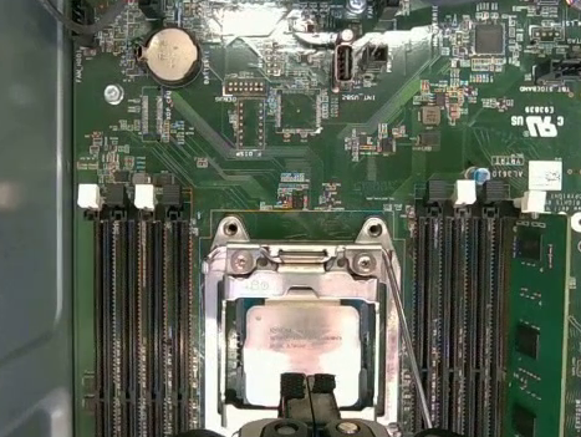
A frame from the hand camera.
Input: Give the depth of the cpu cover seen at <218, 336> relative to the camera.
(A) 19.2 cm (B) 42.0 cm
Output: A
Input: I want to know how far the loose locking lever seen at <403, 331> is from the camera.
(A) 28.0 cm (B) 19.2 cm
Output: B
Input: depth of the spot at pixel <182, 281>
(A) 11.1 cm (B) 19.2 cm
Output: B
Input: For this image, determine the depth of the spot at pixel <214, 258>.
(A) 65.7 cm (B) 18.9 cm (C) 10.2 cm (D) 35.3 cm
Output: B
